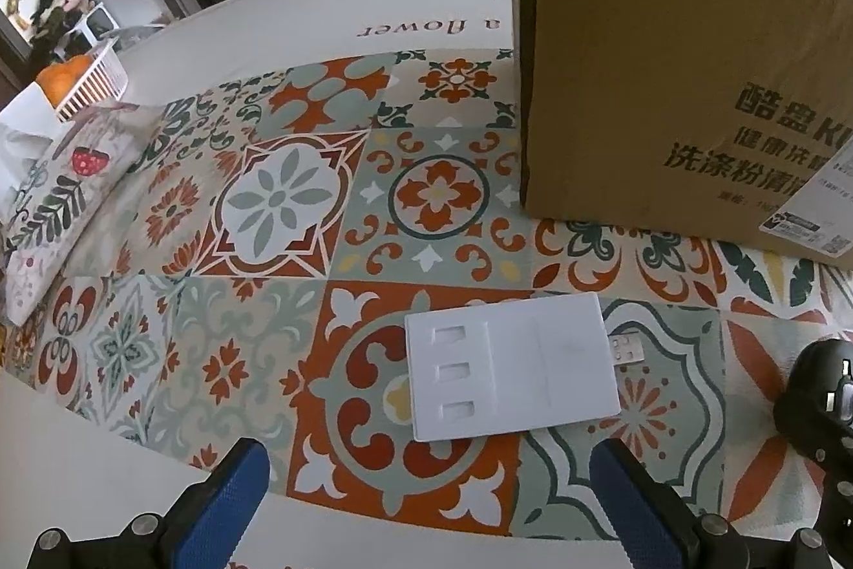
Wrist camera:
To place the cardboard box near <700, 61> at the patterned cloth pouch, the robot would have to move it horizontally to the left in the image.
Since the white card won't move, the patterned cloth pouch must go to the right in the image to meet it.
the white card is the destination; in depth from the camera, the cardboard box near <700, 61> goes farther
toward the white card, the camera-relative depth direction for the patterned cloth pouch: closer
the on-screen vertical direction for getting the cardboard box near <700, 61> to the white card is down
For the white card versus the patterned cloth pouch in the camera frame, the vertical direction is down.
